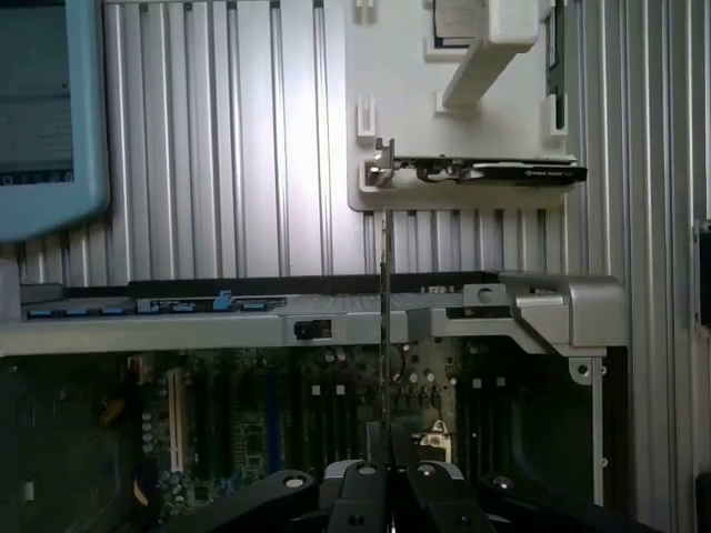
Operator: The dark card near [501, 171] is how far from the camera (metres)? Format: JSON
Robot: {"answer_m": 0.322}
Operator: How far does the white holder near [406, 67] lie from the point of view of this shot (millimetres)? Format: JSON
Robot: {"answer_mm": 390}
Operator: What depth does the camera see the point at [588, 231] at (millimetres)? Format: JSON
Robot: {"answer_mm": 407}
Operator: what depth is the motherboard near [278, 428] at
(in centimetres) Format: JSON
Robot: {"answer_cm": 38.5}
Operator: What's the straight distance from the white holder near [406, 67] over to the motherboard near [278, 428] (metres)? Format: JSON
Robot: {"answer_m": 0.341}
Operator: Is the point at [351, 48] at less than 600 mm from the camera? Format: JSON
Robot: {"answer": true}
